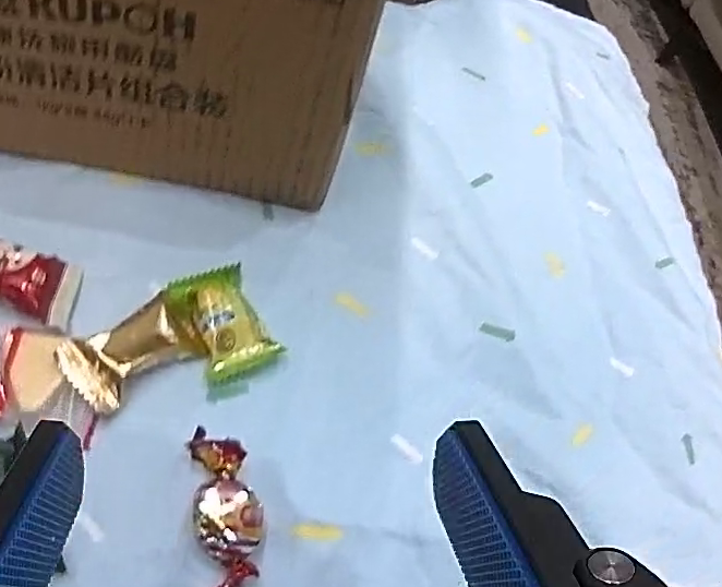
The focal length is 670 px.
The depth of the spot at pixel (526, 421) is 267 millimeters.
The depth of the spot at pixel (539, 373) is 283 millimeters.
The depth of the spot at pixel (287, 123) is 256 millimeters.
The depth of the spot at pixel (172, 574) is 202 millimeters.
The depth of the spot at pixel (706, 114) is 1248 millimeters.
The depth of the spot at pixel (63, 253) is 257 millimeters.
